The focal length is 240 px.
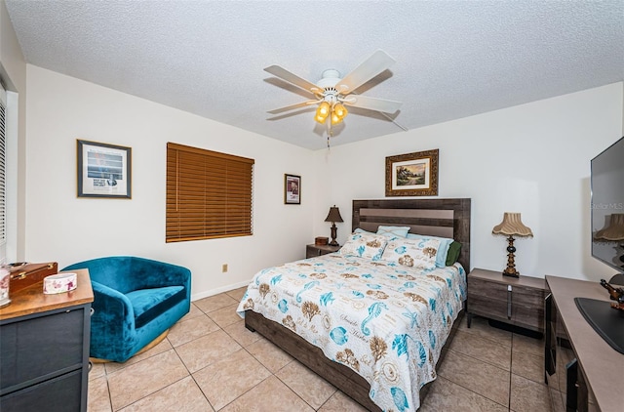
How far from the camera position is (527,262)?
271 cm

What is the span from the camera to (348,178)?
14.4ft

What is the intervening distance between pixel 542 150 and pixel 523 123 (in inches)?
14.7

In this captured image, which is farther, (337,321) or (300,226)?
(300,226)

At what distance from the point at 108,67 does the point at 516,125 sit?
167 inches

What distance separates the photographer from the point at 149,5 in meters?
1.44

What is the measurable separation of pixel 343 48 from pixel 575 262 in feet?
10.1

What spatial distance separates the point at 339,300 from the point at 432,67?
206 cm

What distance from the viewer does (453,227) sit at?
10.3ft

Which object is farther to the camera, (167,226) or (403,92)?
(167,226)

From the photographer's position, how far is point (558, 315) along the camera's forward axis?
4.80 ft

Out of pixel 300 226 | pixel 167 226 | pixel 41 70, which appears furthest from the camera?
pixel 300 226

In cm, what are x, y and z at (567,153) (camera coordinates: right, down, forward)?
(267, -54, 249)

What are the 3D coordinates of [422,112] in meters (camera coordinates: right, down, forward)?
(1.38, -1.16, 2.97)

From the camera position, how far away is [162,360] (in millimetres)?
2041

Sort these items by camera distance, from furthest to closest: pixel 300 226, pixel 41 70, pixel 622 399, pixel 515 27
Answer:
pixel 300 226, pixel 41 70, pixel 515 27, pixel 622 399

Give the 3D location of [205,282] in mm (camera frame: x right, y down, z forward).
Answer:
(-1508, 1081, 3371)

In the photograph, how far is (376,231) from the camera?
3.78 m

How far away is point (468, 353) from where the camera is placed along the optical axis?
2.19 m

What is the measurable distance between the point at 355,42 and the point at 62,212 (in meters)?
3.02

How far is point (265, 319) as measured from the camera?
235 centimetres

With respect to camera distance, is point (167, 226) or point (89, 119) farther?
point (167, 226)

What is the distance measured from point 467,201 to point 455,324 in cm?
149
